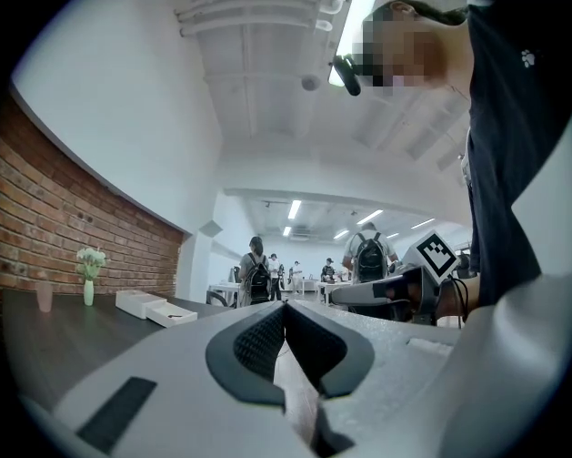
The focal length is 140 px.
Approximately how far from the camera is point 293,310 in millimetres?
95

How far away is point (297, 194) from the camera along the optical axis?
1995 millimetres

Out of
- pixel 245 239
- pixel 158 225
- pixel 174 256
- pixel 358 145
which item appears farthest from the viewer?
pixel 245 239

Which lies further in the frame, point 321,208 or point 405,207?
point 321,208

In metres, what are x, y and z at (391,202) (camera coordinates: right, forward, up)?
(1.875, 2.087, 0.474)

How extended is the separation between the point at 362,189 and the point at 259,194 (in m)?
1.66

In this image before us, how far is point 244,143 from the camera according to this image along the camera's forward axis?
6.785 ft

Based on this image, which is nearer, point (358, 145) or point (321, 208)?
point (358, 145)

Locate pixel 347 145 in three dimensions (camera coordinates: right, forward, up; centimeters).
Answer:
(119.9, 231.6, 163.2)

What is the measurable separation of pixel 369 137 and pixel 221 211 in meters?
2.94

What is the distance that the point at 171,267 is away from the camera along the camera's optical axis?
4.018ft

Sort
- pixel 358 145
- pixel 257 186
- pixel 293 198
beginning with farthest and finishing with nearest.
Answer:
1. pixel 358 145
2. pixel 293 198
3. pixel 257 186

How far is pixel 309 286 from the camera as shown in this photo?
4.95 meters

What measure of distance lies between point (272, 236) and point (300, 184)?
329.4 cm

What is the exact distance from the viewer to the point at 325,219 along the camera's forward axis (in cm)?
482.3

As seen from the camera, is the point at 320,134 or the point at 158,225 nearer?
the point at 158,225

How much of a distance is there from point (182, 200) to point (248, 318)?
1.59 meters

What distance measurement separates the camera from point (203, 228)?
1545 millimetres

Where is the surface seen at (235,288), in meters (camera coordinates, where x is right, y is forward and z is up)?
(-0.902, 2.292, -1.067)

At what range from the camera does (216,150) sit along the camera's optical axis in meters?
1.84

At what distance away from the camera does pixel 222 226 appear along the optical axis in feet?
6.14

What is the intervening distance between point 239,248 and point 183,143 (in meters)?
2.90

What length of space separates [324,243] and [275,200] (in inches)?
99.81
